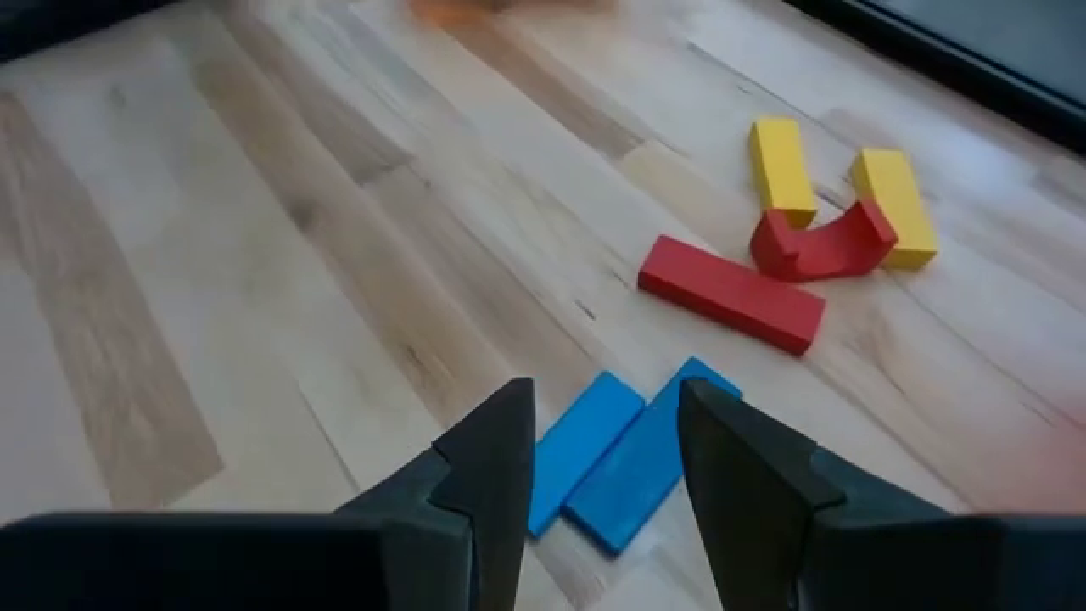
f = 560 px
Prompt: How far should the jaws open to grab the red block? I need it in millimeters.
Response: That'd be about 31mm.

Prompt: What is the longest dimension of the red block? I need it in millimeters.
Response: 90mm, roughly.

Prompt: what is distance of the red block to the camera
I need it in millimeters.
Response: Looks like 275mm.

